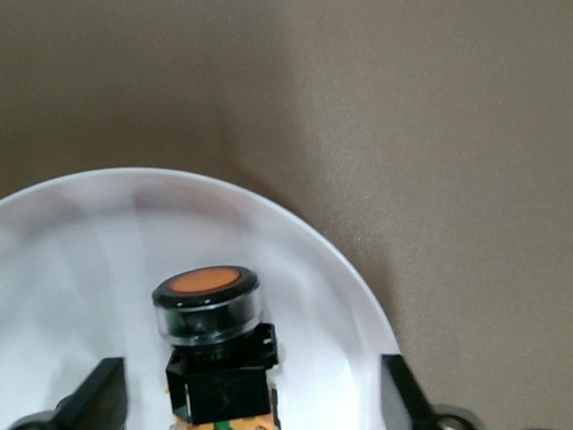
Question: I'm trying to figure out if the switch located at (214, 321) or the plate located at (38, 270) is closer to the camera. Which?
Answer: The switch.

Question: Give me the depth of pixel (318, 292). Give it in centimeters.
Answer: 15.4 cm.

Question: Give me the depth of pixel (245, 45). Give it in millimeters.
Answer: 154 mm.

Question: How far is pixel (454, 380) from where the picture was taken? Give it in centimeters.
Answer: 17.2 cm.

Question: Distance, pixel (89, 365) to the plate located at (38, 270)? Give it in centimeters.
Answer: 3.7 cm.

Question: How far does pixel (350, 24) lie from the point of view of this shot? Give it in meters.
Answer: 0.156 m.

